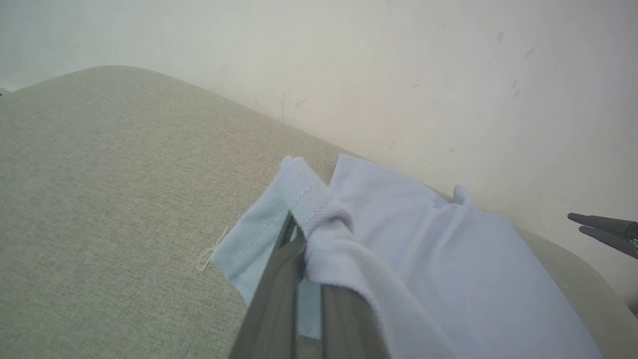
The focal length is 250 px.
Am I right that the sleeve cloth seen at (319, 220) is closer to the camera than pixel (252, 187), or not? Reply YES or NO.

YES

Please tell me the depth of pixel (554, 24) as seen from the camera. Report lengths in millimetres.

385 mm

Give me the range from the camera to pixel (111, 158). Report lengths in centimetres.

23.5 cm

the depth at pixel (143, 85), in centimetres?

36.8 cm

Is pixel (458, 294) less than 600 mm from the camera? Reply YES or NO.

YES

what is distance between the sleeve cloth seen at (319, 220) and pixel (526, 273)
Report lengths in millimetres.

378 mm

